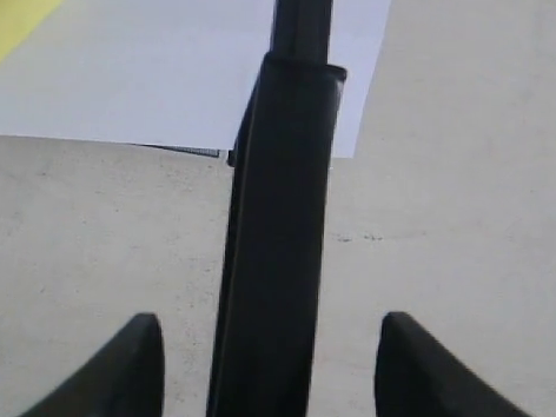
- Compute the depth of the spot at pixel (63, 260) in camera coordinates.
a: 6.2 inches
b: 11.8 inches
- b
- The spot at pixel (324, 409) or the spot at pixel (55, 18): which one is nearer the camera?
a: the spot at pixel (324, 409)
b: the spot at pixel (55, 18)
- b
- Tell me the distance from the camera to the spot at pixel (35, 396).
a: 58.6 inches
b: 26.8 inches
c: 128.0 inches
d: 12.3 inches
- d
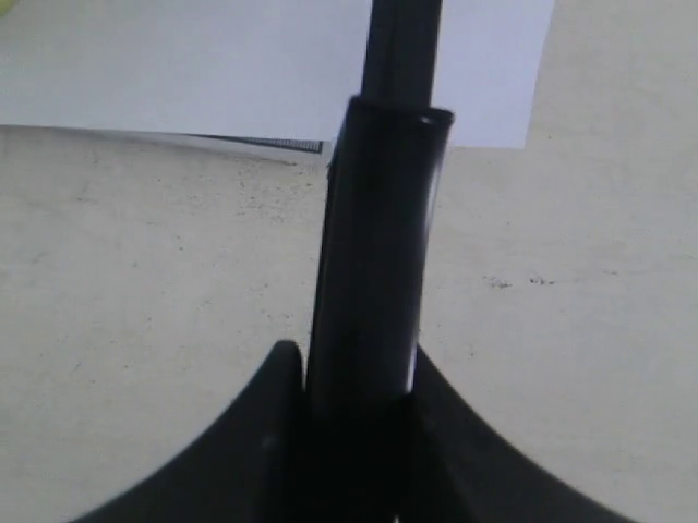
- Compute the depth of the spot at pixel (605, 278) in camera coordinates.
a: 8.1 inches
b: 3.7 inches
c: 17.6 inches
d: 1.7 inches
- a
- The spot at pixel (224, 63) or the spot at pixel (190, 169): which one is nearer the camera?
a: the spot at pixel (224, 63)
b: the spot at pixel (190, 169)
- a
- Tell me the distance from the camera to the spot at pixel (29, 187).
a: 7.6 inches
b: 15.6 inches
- a
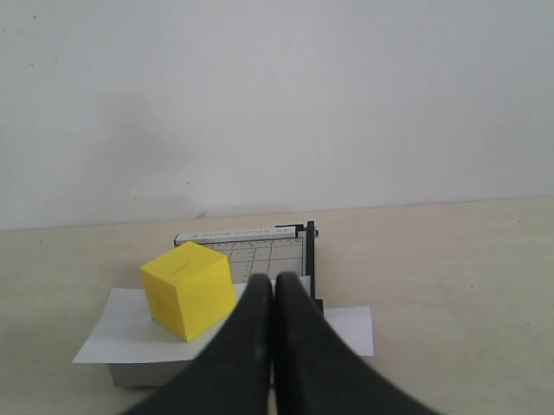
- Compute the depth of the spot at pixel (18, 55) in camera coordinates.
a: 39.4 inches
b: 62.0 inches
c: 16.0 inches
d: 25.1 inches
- d
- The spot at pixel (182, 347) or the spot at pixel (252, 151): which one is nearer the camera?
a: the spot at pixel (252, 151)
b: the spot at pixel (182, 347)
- b
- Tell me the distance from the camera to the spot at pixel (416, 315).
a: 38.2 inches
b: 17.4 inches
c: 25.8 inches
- b
